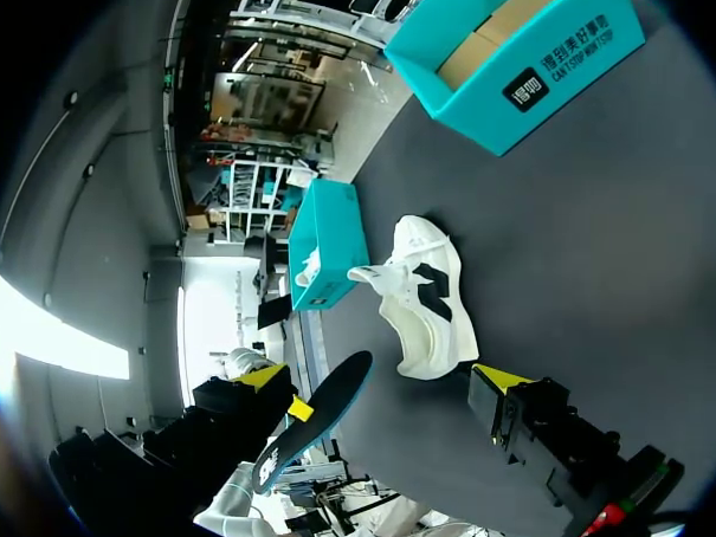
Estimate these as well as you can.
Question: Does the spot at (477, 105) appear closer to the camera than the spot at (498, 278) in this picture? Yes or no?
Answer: Yes.

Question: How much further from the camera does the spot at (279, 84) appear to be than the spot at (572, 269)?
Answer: ~377.9 centimetres.

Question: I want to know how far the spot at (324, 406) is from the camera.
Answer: ~27.3 centimetres.

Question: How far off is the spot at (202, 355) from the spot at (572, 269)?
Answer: ~519.3 centimetres.

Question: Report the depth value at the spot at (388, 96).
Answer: ~207.1 centimetres.

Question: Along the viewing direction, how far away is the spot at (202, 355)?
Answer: ~390.4 centimetres.

